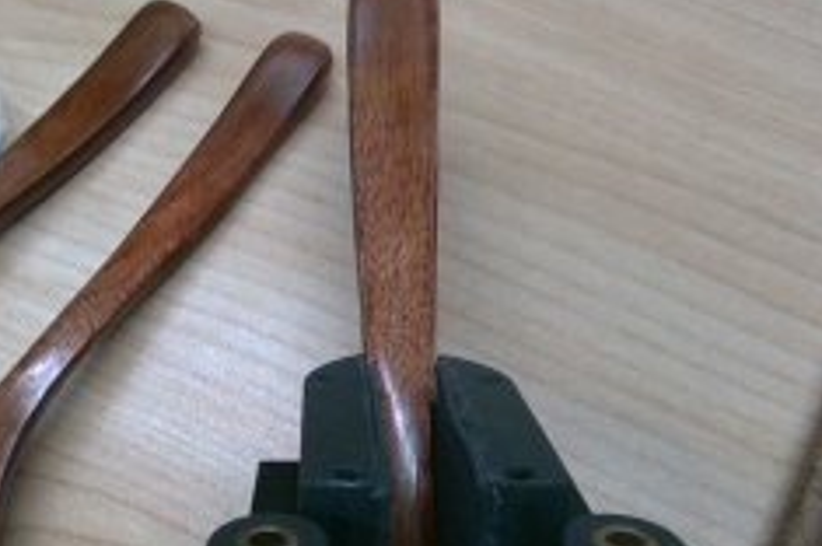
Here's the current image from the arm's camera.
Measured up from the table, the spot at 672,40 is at 0.0 centimetres.
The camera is 13.1 centimetres above the table.
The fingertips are 2.5 centimetres off the table.
